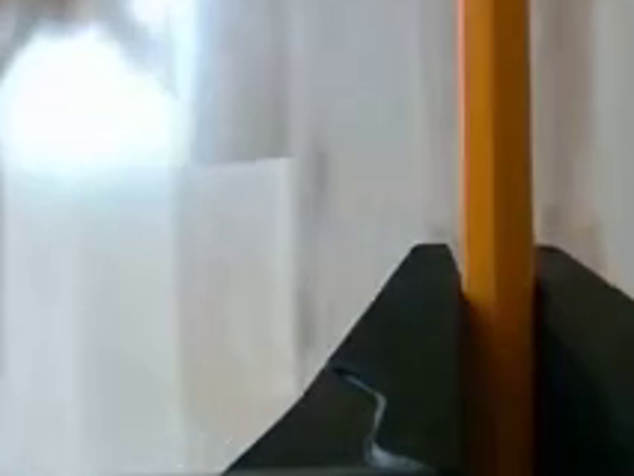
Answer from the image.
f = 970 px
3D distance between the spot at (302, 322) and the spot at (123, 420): 8.2 centimetres
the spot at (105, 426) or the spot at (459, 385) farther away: the spot at (105, 426)
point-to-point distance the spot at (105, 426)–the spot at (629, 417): 26.9 centimetres
